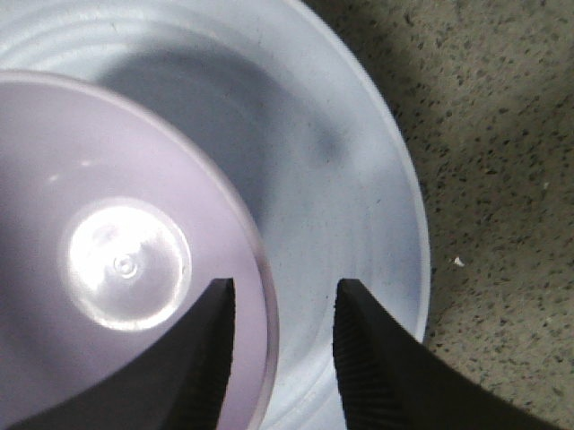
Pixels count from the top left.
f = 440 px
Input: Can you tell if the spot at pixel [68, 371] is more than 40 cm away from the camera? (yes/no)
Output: No
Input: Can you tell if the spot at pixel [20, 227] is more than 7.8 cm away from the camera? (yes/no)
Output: Yes
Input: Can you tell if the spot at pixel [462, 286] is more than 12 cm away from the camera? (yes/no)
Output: Yes
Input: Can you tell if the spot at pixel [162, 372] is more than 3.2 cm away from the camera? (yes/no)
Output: Yes
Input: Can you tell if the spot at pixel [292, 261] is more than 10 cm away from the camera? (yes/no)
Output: Yes
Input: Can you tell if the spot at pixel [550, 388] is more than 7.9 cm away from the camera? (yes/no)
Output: Yes
